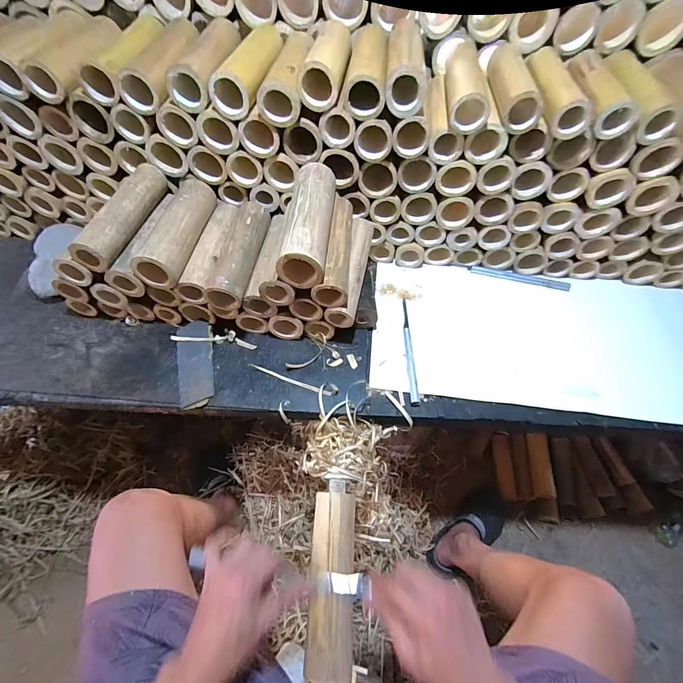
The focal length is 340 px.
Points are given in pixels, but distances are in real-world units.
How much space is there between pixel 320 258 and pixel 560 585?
546 mm

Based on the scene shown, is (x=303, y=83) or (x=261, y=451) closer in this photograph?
(x=303, y=83)

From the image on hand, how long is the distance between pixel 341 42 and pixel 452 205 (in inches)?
10.77

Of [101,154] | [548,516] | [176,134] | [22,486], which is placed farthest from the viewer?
[548,516]

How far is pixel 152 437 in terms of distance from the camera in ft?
3.17

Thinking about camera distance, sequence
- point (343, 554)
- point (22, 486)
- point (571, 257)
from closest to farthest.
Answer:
1. point (343, 554)
2. point (571, 257)
3. point (22, 486)

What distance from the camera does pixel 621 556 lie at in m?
0.89

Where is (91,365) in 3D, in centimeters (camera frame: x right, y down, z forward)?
(-36.8, 3.6, 49.4)

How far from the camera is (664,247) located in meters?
0.56

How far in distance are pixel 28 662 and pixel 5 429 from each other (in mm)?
517

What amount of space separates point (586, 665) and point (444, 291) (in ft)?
1.71

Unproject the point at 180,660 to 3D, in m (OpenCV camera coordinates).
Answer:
(-0.157, 0.312, 0.328)

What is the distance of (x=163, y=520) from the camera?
47.0cm

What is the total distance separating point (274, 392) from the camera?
47.6 centimetres

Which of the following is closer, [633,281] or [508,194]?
[508,194]

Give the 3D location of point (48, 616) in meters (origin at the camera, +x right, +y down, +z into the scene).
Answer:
(-0.690, 0.647, 0.789)

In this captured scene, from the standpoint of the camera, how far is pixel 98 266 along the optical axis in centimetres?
44.2

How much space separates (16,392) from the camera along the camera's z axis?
1.561 ft

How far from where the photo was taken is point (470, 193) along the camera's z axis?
1.670 ft

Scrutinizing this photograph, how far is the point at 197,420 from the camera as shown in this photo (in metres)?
1.02

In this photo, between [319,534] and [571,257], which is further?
[571,257]

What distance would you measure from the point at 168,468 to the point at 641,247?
3.981 ft

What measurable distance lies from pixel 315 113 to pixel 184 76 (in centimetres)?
16.7
